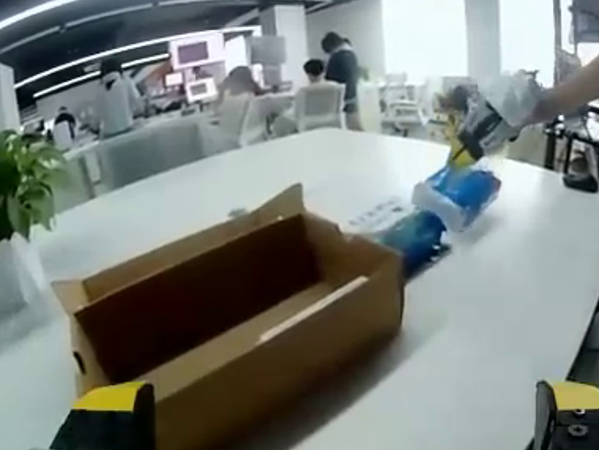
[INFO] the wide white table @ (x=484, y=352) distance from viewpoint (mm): 270
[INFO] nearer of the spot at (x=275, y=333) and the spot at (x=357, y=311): spot at (x=275, y=333)
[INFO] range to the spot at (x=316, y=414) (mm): 247
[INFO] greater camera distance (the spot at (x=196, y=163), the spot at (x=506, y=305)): spot at (x=196, y=163)
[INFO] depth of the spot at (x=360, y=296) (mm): 260
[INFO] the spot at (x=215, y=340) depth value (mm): 342
